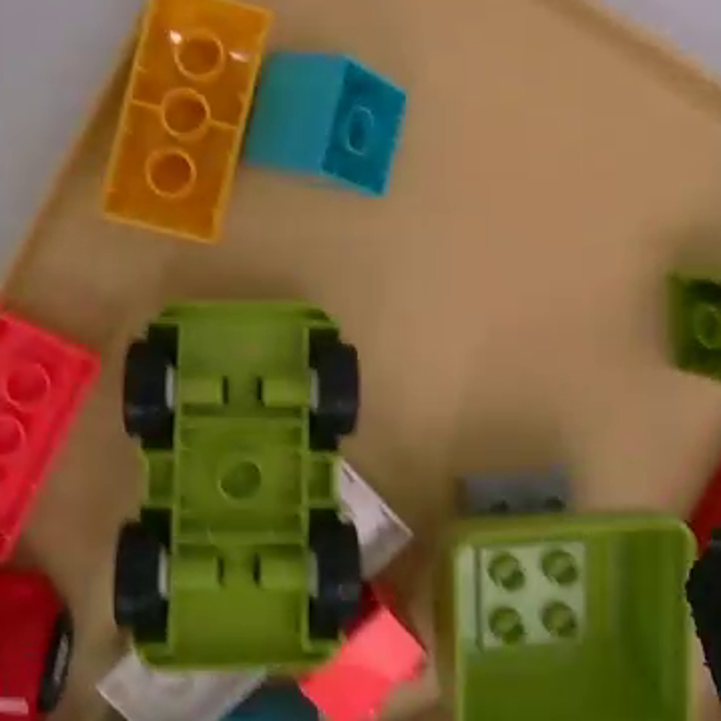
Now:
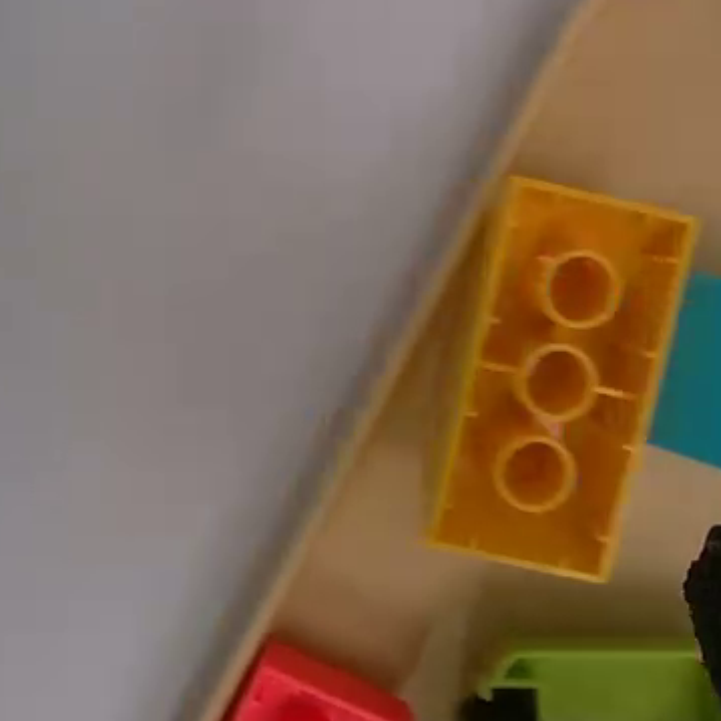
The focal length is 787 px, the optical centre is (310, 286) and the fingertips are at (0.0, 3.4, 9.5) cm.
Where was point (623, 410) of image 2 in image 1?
[226, 134]
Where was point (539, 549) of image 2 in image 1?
[173, 221]
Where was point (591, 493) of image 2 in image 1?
[206, 185]
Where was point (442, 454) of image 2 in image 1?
[109, 158]
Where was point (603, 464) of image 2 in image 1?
[213, 167]
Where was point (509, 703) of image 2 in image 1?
[160, 338]
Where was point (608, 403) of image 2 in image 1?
[217, 130]
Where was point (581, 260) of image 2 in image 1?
[201, 36]
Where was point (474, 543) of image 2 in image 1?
[130, 215]
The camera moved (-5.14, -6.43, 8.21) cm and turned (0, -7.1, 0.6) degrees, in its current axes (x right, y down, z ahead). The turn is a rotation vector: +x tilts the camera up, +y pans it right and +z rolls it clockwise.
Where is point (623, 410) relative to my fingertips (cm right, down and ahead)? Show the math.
In image 1: (226, 134)
Lens distortion: small
Without the rotation = (226, 134) rotated by (0, 7.1, -0.6) degrees = (322, 135)
Parallax in x = 322 - 623 = -301 px
Pixels from centre = 322 - 310 = 12 px
Depth = (focal length * move right - pixels from centre * move ahead) / parallax = (787 * (-5.14) - 12 * 8.21) / (-301) = (-4045.18 - 98.52) / (-301) = -4143.7 / (-301) = 13.8 cm
Right of the camera = (x - centre x) * depth / focal length = (623 - 310) * 13.8 / 787 = 5.5 cm
Down from the camera = (y - centre y) * depth / focal length = (410 - 286) * 13.8 / 787 = 2.2 cm
Offset = (right, down, depth) - fingertips = (5.5, 2.2, 13.8) - (0.0, 3.4, 9.5) = (5.5, -1.2, 4.3) cm
Between the fingers? no
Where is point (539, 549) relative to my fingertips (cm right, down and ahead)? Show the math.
In image 1: (173, 221)
Lens distortion: small
Without the rotation = (173, 221) rotated by (0, 7.1, -0.6) degrees = (271, 223)
Parallax in y = 223 - 549 = -326 px
Pixels from centre = 223 - 286 = -63 px
Depth = (focal length * move down - pixels from centre * move ahead) / parallax = (787 * (-6.43) - (-63) * 8.21) / (-326) = (-5060.41 - (-517.23)) / (-326) = -4543.18 / (-326) = 13.9 cm
Right of the camera = (x - centre x) * depth / focal length = (539 - 310) * 13.9 / 787 = 4.0 cm
Down from the camera = (y - centre y) * depth / focal length = (549 - 286) * 13.9 / 787 = 4.6 cm
Offset = (right, down, depth) - fingertips = (4.0, 4.6, 13.9) - (0.0, 3.4, 9.5) = (4.0, 1.2, 4.4) cm
Between the fingers? no
